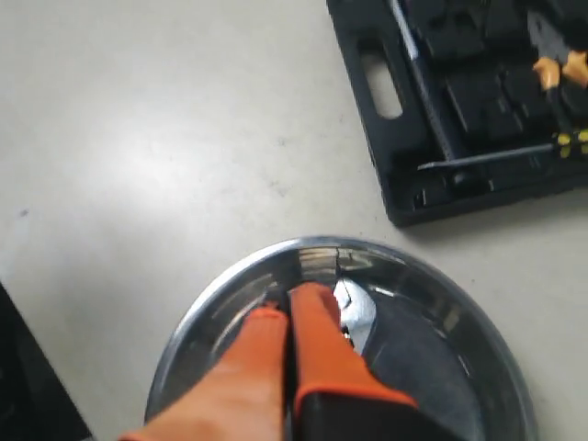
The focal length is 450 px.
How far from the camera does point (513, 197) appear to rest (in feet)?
1.145

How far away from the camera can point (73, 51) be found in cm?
55.1

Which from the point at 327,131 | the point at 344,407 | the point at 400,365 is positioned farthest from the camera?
the point at 327,131

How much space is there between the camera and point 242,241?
0.386 metres

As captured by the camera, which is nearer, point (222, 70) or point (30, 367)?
point (30, 367)

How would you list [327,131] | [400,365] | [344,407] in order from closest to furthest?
[344,407], [400,365], [327,131]

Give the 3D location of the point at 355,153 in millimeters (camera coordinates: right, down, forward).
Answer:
(56, -41, 408)

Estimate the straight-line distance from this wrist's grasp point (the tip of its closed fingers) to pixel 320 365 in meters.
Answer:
0.040

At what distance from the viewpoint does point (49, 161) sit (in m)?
0.471

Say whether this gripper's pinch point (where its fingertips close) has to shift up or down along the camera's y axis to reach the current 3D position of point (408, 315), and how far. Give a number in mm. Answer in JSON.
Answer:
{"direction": "down", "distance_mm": 51}

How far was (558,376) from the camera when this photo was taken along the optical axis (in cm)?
30.0

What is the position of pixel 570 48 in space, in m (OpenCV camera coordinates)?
(0.235, -0.128, 0.387)

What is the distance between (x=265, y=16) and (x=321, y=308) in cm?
48.0

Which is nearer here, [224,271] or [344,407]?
[344,407]

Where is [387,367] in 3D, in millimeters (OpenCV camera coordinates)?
(65, 116, 312)

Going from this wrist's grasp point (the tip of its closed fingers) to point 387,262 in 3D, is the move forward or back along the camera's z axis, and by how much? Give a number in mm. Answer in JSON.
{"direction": "forward", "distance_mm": 204}

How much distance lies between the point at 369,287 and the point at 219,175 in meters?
0.177

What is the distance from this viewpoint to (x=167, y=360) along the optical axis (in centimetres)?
31.7

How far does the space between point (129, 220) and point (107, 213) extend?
0.97 inches

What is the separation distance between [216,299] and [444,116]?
23.4 cm

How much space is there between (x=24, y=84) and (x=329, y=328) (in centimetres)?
57.4

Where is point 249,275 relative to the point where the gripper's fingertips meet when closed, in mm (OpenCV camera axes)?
(-32, 25, 219)

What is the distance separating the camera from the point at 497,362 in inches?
11.08

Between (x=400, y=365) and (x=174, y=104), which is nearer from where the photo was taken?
(x=400, y=365)

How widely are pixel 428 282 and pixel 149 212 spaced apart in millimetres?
252

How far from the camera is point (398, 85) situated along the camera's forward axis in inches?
16.14

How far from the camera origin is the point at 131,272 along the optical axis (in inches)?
15.37
